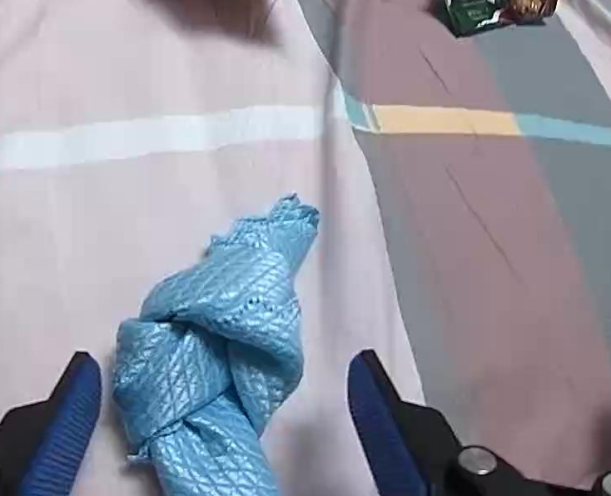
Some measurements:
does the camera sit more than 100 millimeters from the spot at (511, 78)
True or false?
true
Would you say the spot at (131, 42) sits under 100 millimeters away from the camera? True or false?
false
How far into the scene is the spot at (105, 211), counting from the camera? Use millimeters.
146 millimeters
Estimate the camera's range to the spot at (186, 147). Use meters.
0.167 meters
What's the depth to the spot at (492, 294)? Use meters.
0.198 meters
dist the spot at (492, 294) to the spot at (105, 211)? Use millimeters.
149 millimeters
